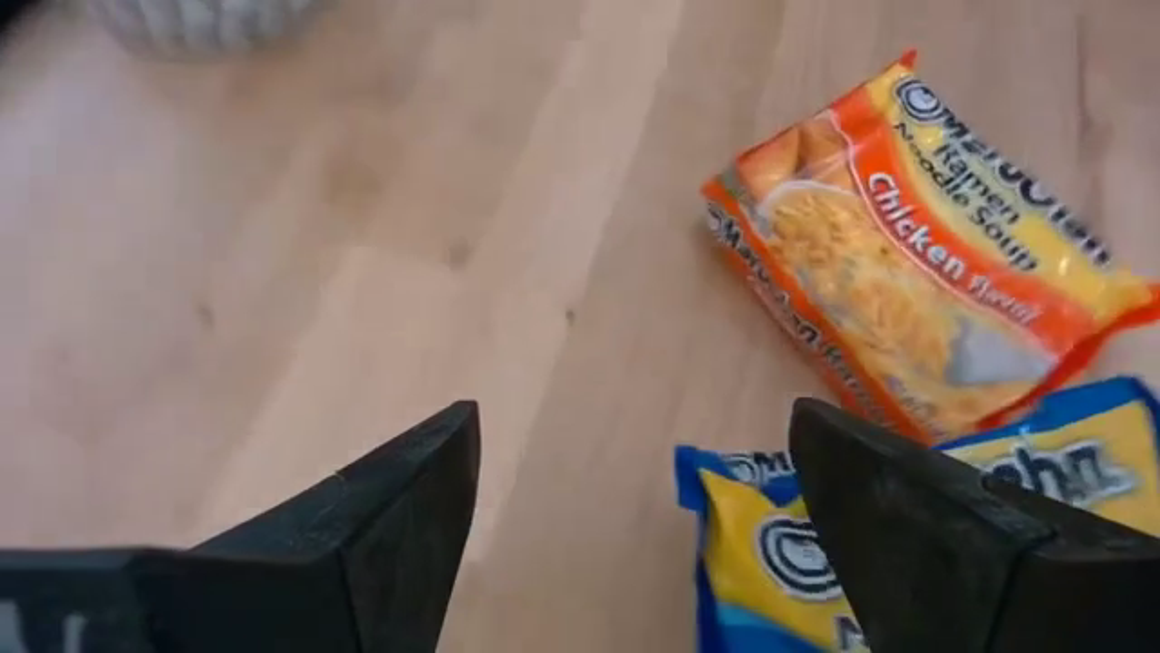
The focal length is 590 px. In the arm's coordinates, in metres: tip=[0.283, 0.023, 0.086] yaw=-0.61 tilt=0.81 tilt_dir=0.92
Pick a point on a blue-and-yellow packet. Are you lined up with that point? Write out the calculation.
Blue-and-yellow packet: pixel (787, 563)
Going straight down, the gripper lands at: (605, 514)
Offset right in the picture ≈ 0.038 m
Offset up in the picture ≈ -0.020 m
Picture right, in the arm's axes = (cos(yaw), sin(yaw)) = (cos(-0.61), sin(-0.61)) = (0.820, -0.573)
Picture up, in the arm's axes = (-sin(yaw), cos(yaw)) = (0.573, 0.820)
Move = offset right · picture right + offset up · picture up = 0.038 · (0.820, -0.573) + (-0.020) · (0.573, 0.820) = (0.020, -0.038) m
Goal = tip + move = (0.283, 0.023) + (0.020, -0.038) = (0.303, -0.015) m
Length of the move = √(0.020² + (-0.038)²) = 0.043 m
Lined up (within 0.02 m)? 0.043 ≥ 0.02, so no
